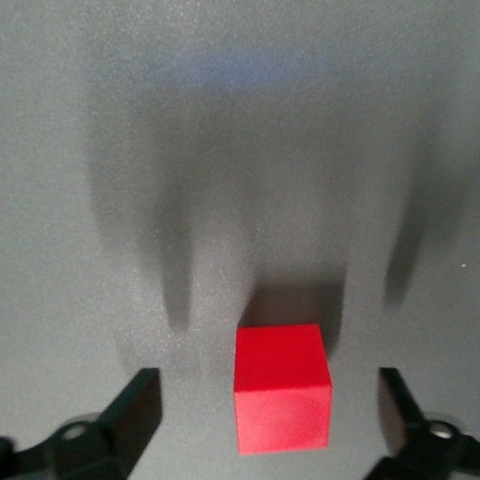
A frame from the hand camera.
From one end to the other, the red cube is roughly 4.6 cm.
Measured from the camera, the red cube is 13.6 cm away.
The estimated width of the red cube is 3.3 cm.
